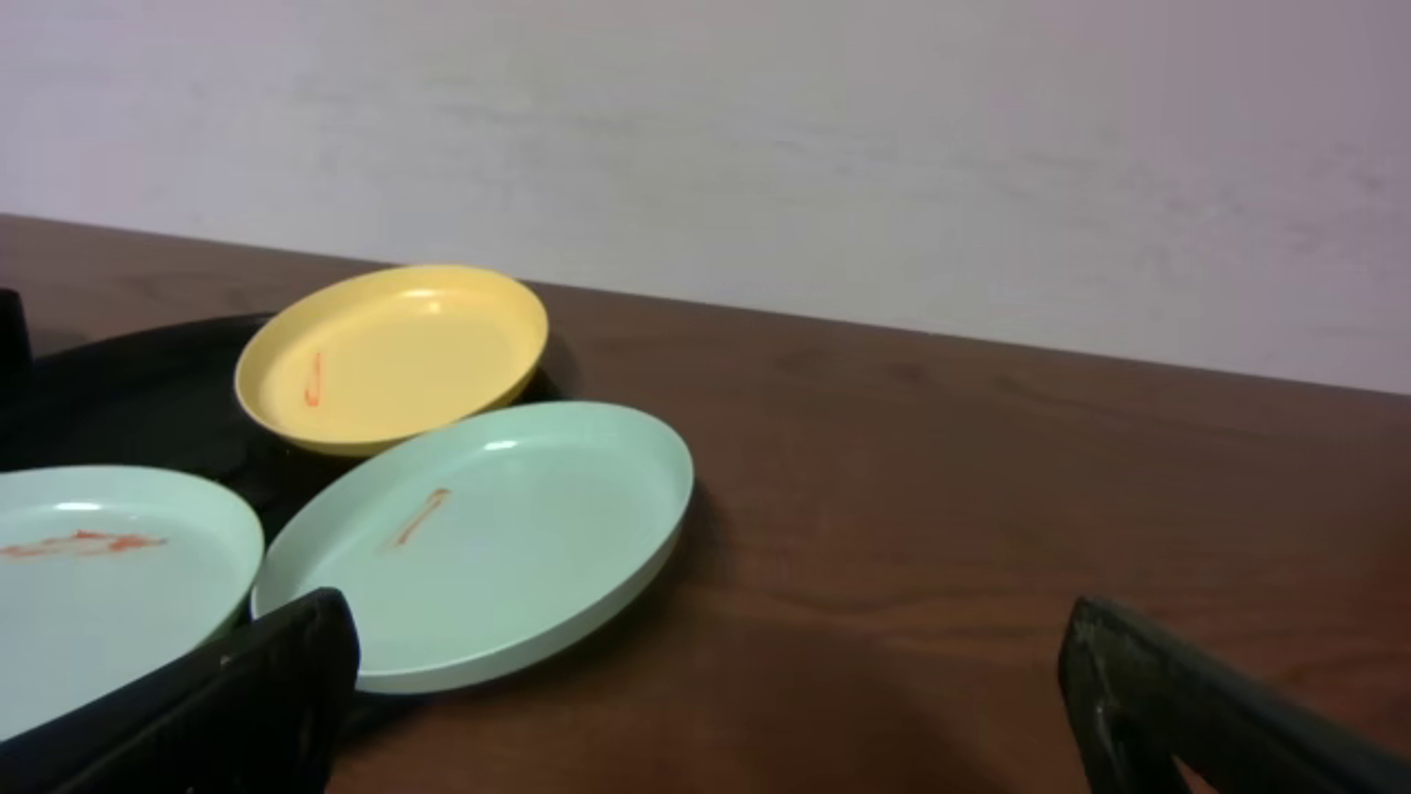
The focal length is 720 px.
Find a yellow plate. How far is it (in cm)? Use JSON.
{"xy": [395, 351], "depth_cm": 45.2}
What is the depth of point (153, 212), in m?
0.63
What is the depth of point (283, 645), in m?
0.08
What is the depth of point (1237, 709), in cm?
6.6
